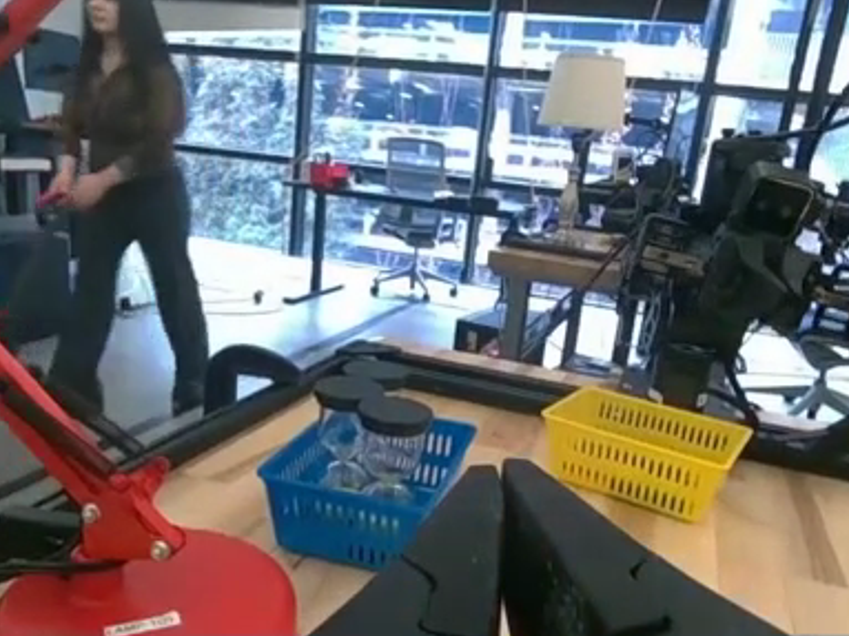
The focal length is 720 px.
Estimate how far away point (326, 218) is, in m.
4.815
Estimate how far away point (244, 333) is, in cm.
386.8
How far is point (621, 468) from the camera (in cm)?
57.6
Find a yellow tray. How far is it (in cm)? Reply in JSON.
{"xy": [643, 450], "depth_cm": 55.9}
